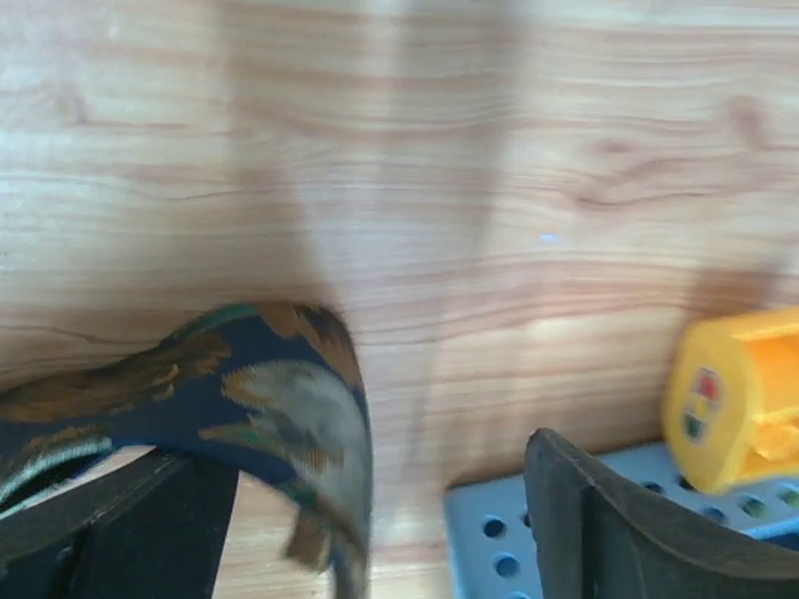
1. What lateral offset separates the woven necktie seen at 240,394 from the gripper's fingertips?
That's 31 millimeters to the left.
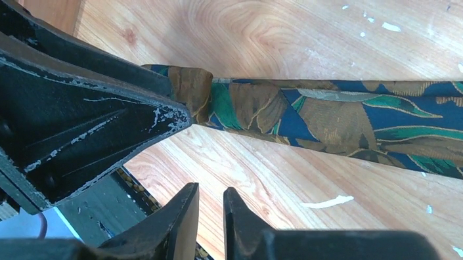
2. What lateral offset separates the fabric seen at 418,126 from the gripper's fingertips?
That's 100 millimeters to the right.
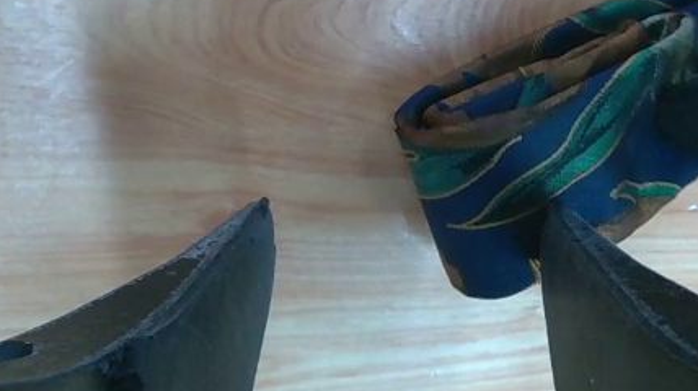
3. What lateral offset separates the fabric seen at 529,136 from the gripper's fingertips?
That's 24 millimeters to the right.
